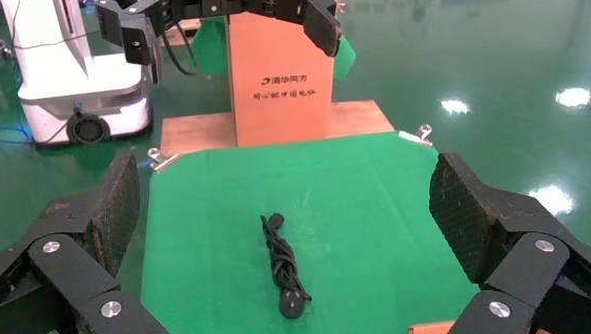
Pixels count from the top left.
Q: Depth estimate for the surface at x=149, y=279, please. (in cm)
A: About 70.3 cm.
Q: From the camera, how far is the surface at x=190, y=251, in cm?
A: About 75.4 cm.
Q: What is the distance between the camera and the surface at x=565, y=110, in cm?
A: About 120.6 cm.
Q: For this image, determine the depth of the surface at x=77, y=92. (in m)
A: About 1.025 m.
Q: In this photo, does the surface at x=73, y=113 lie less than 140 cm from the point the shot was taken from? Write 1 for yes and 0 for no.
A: 1
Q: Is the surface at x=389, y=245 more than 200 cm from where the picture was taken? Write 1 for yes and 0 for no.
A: 0
